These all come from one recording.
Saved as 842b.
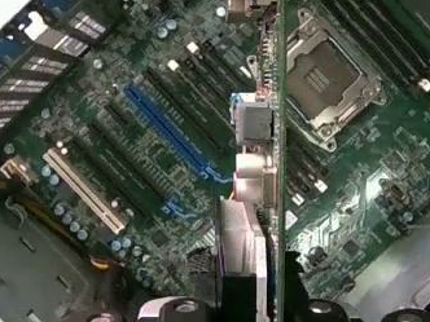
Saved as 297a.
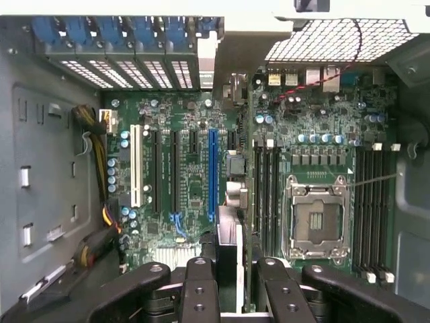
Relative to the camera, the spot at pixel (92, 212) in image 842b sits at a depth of 42 centimetres.
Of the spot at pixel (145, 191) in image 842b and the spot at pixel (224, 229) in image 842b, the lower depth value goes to the spot at pixel (224, 229) in image 842b.
